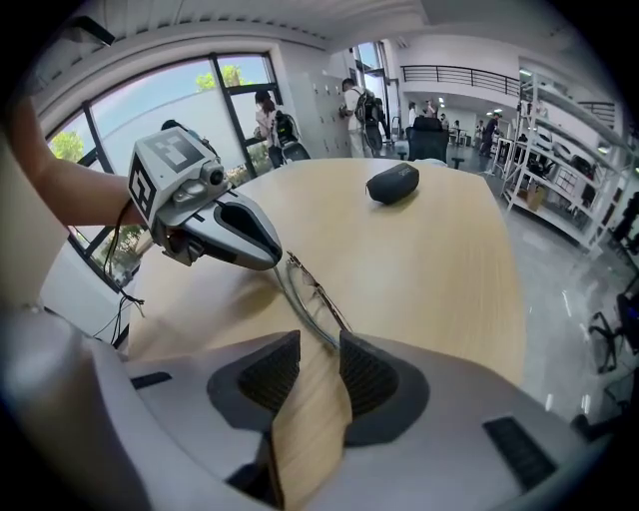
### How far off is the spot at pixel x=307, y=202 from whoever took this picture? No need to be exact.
approximately 36 centimeters

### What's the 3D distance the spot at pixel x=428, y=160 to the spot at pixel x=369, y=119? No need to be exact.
approximately 109 centimeters

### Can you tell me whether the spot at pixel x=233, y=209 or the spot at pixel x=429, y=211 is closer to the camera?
the spot at pixel x=233, y=209

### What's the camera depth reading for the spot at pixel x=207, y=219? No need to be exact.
approximately 14 centimeters

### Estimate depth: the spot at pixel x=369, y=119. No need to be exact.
approximately 162 centimeters

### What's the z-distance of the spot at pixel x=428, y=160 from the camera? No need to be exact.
approximately 122 centimeters

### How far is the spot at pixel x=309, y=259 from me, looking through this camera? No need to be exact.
approximately 21 centimeters

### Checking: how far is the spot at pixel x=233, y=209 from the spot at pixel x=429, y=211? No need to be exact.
approximately 32 centimeters

